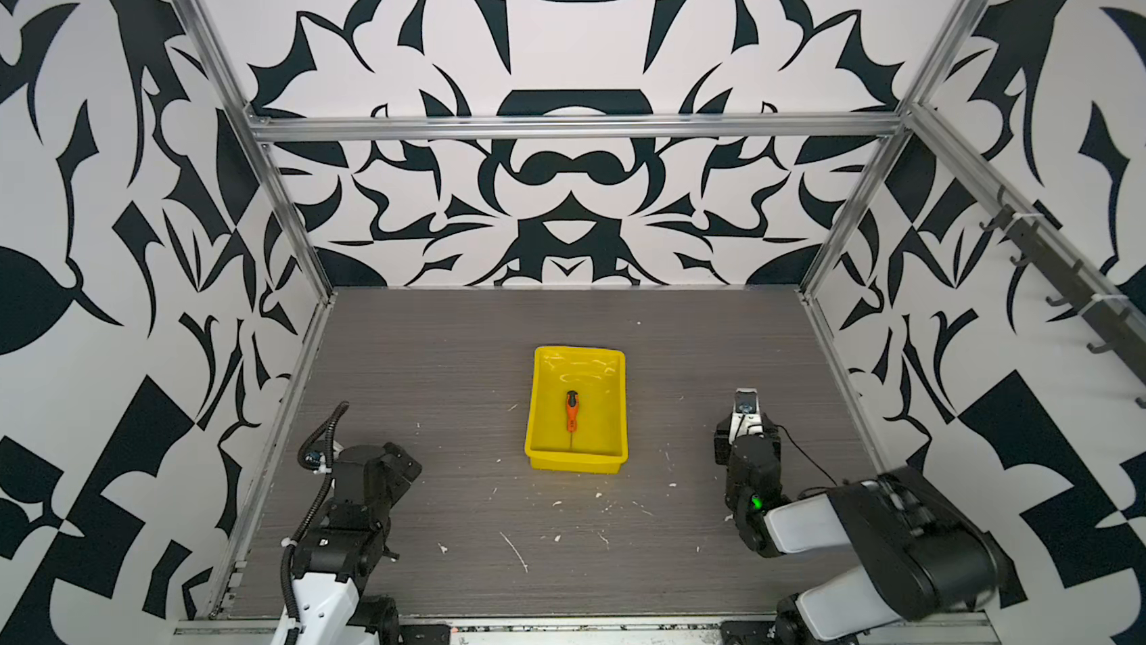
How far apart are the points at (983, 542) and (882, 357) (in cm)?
64.4
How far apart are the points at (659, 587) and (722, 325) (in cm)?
61.3
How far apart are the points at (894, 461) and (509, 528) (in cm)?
74.2
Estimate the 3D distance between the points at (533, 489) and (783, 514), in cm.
42.5
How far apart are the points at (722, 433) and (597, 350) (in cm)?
29.0
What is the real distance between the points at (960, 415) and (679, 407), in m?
0.452
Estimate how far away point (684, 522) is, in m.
0.878
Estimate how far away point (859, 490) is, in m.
0.512
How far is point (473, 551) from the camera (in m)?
0.852
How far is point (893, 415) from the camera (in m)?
0.981
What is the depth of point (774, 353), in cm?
112.7
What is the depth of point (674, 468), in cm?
94.7
